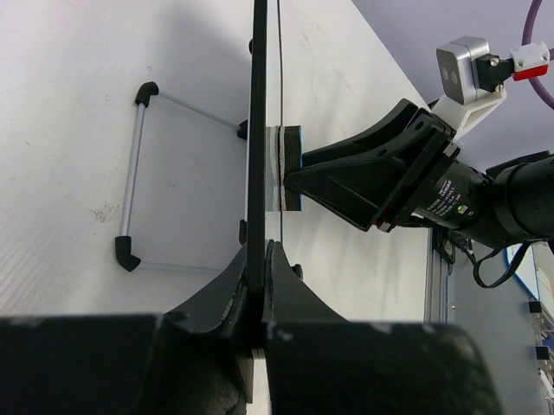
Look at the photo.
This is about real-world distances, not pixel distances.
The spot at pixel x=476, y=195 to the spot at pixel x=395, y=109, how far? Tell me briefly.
Straight line: 101 millimetres.
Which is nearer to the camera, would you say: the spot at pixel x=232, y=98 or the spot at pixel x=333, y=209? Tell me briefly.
the spot at pixel x=333, y=209
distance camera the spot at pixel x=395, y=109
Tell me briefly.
About 301 millimetres.
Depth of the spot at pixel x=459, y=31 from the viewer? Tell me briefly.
Roughly 680 millimetres from the viewpoint.
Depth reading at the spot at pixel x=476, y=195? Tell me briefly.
Approximately 279 millimetres.
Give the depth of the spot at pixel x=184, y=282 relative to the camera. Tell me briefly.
Roughly 272 millimetres from the viewpoint.
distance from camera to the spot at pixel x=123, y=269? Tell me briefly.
Around 243 millimetres.
